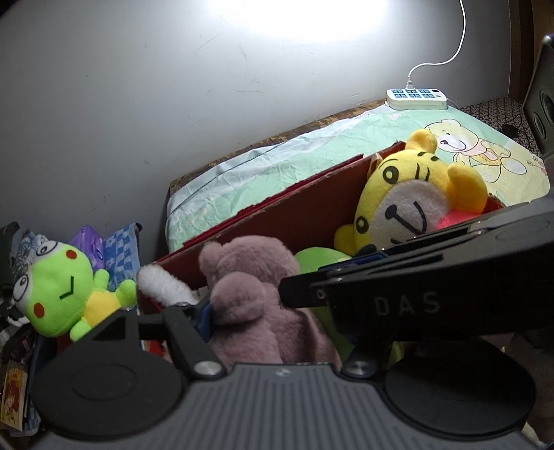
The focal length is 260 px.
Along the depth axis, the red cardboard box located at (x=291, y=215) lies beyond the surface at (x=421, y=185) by 4.9 centimeters.
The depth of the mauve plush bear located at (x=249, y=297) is 12.1 centimeters.
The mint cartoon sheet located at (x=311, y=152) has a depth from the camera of 52.0 centimeters.
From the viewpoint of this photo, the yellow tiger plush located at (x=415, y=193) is 19.0 centimeters away.
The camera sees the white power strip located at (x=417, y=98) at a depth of 56.5 centimeters.
